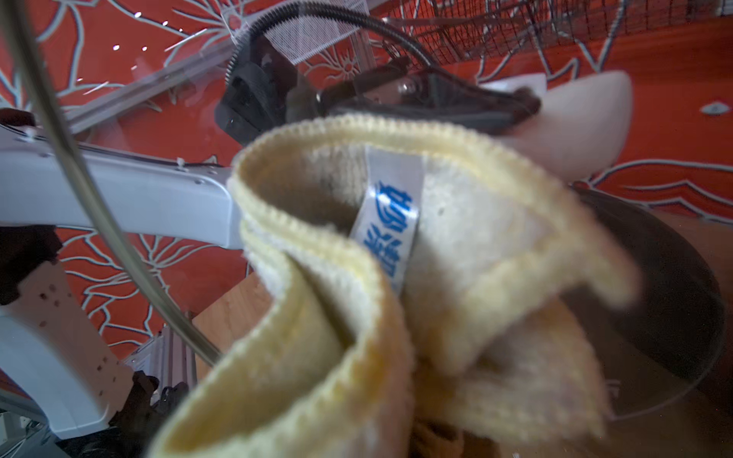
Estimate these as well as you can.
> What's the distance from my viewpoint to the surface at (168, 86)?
50.3 centimeters
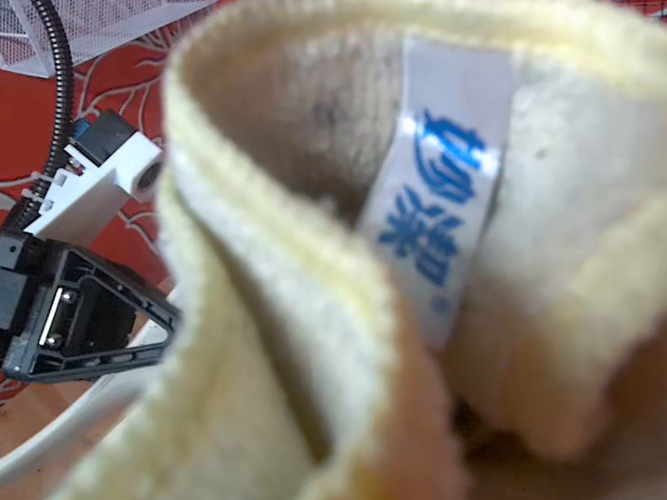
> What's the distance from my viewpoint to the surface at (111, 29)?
64.8 centimeters
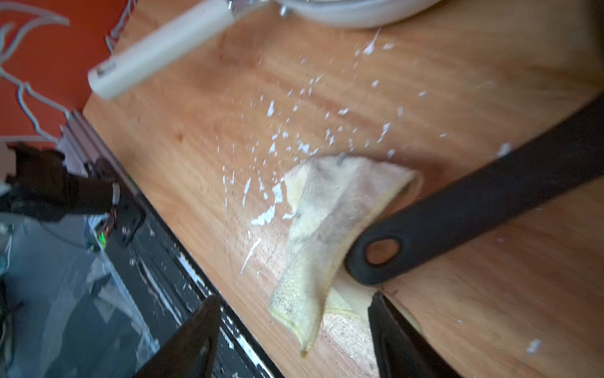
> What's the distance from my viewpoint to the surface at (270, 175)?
28.1 centimeters
